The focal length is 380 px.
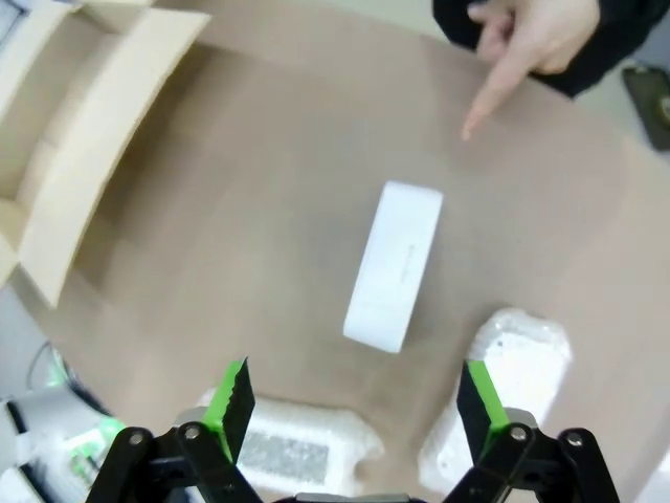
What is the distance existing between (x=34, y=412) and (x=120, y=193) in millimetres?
449

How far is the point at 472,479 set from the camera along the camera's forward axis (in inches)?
3.01

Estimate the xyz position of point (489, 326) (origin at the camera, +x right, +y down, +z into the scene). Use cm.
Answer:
(14.2, 5.5, 31.1)

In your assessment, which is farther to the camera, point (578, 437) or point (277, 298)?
point (277, 298)

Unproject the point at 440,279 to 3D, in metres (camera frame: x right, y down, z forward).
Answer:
(0.106, 0.015, 0.347)

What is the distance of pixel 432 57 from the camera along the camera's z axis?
0.373 metres

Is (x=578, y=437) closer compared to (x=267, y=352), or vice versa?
(x=578, y=437)

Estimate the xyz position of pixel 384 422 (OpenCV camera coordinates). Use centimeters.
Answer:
(5.6, 15.5, 34.8)

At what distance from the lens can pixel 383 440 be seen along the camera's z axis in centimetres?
34.6

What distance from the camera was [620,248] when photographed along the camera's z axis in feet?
0.946

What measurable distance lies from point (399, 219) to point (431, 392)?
16.7cm

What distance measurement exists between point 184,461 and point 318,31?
485 millimetres

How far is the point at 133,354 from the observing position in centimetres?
46.7

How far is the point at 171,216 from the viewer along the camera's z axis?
464mm

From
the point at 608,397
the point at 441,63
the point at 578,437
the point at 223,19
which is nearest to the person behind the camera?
the point at 578,437

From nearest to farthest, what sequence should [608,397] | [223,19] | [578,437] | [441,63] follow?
[578,437]
[608,397]
[441,63]
[223,19]

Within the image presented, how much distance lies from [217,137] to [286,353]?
27.8 cm

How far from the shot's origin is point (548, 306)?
30.9 centimetres

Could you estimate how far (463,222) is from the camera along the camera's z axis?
0.345 meters

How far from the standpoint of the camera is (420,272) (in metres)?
0.284

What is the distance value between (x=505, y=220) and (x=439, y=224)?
64 millimetres

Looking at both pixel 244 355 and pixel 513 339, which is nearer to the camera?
pixel 513 339

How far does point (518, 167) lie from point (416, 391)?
0.238 meters
